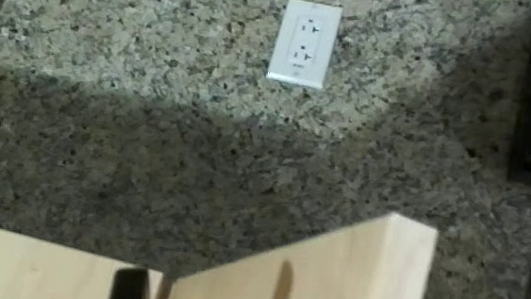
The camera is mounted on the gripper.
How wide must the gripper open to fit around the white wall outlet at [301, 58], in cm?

7 centimeters

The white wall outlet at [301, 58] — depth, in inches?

33 inches

